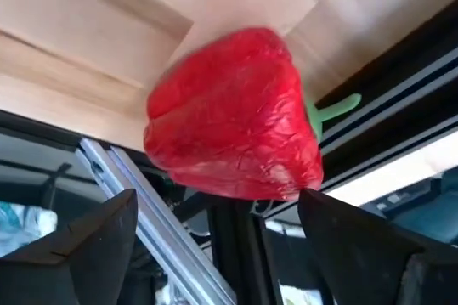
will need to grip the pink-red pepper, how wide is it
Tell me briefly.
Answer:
About 7.1 cm.
